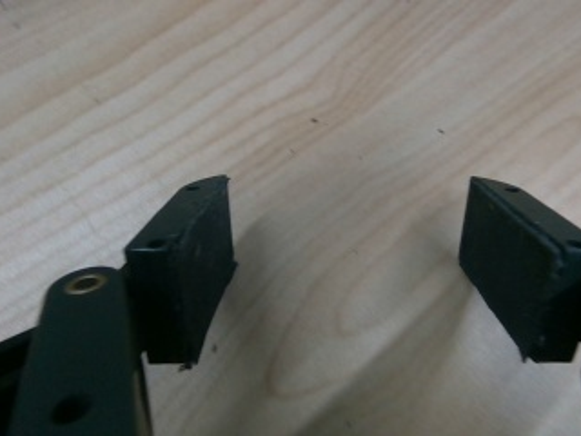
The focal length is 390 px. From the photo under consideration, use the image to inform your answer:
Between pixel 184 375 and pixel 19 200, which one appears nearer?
pixel 184 375

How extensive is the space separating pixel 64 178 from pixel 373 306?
0.306 feet

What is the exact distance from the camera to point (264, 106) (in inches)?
4.92

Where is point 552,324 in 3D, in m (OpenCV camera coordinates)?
(0.047, 0.019, 0.066)

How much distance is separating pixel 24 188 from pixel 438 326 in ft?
0.391

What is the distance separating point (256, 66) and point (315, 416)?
10.6 centimetres

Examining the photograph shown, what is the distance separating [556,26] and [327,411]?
0.151 metres

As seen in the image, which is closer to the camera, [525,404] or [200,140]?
[525,404]

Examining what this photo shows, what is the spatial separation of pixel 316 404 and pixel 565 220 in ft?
0.215

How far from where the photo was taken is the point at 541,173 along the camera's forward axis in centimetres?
11.2

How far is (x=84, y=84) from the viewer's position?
13.0 centimetres

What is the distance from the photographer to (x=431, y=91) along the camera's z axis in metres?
0.125

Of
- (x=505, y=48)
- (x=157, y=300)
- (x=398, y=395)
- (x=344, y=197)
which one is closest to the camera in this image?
(x=157, y=300)

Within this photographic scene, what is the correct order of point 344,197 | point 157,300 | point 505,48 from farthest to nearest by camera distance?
point 505,48
point 344,197
point 157,300

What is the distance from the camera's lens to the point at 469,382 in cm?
9.0

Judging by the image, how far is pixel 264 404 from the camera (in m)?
0.091

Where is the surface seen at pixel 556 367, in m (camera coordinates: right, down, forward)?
(0.065, 0.037, 0.091)

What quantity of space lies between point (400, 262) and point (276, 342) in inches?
1.49

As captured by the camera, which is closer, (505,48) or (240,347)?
(240,347)

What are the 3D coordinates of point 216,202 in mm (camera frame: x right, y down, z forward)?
(-15, -3, 84)

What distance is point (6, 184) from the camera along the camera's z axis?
0.116 metres

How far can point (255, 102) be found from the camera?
0.412 ft

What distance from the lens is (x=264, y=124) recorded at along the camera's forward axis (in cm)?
12.2
